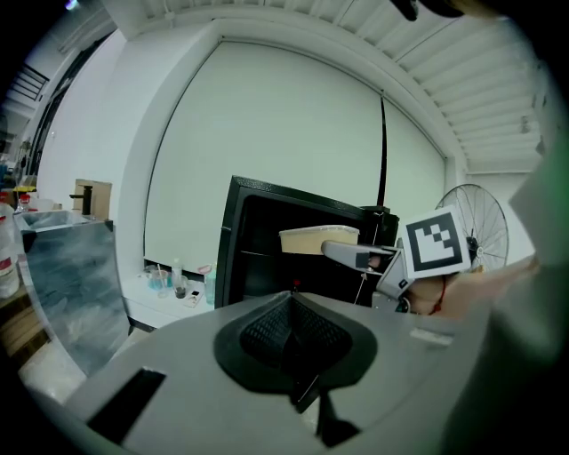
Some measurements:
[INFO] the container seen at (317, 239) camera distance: 24.0 cm
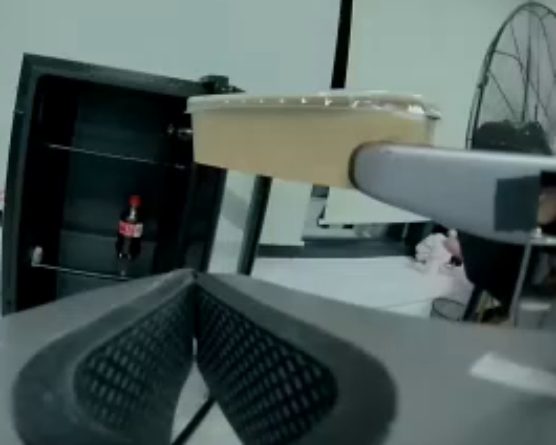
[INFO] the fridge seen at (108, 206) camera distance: 78.7 cm
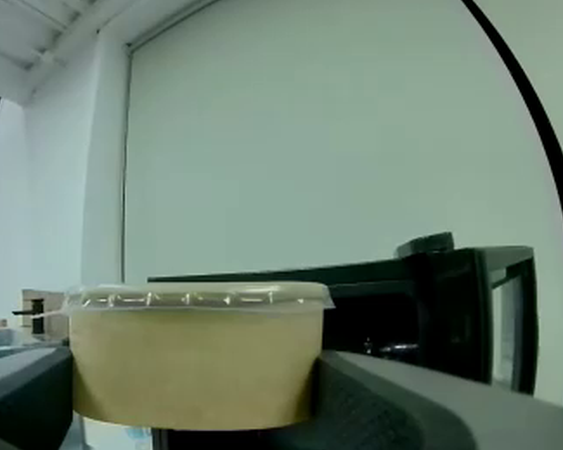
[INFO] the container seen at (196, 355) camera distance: 6.8 cm
